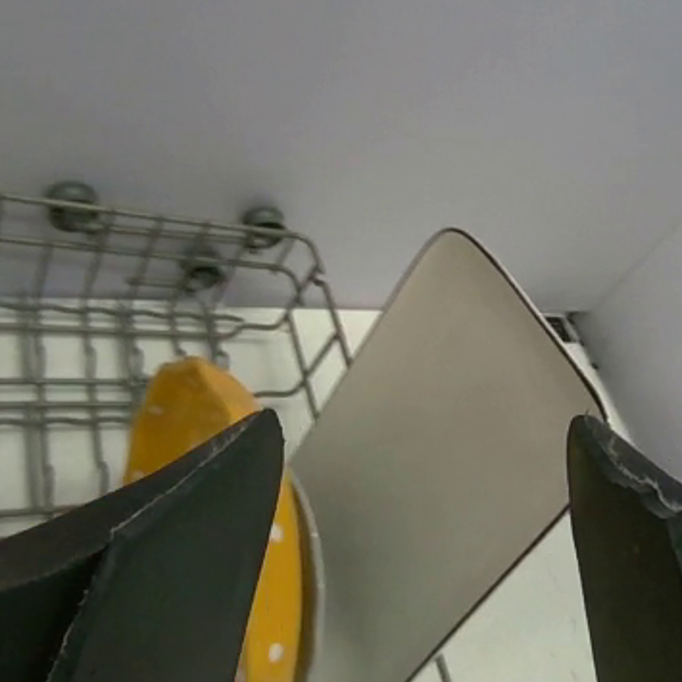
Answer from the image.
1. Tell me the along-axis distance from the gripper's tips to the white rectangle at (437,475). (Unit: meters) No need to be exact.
0.10
